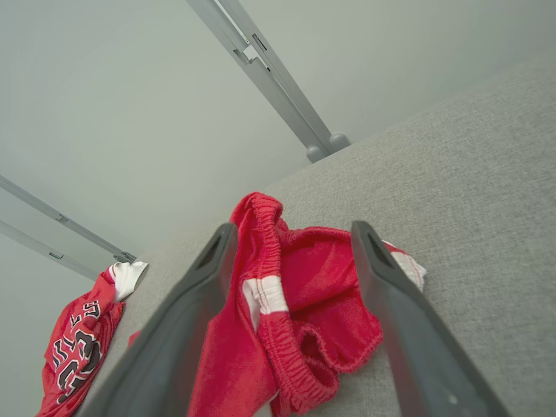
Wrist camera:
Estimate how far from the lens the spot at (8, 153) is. ~35.9 in
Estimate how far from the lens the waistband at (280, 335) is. ~6.1 in
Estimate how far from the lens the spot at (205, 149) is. ~29.8 in
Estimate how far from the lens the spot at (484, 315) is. ~5.7 in
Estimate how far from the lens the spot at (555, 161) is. ~6.6 in
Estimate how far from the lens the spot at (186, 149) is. ~30.3 in
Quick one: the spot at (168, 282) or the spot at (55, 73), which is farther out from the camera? the spot at (55, 73)
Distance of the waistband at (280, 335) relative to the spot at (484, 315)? ~4.2 in
